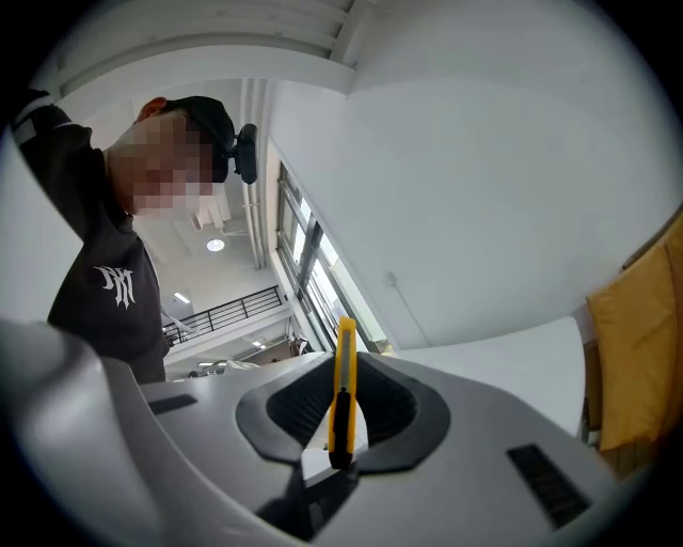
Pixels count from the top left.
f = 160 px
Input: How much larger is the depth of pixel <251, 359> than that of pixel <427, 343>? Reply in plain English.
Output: Something like 18.1 ft.
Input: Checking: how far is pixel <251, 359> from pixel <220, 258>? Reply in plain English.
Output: Roughly 16.1 ft.
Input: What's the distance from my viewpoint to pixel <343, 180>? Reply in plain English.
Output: Around 3.8 ft.
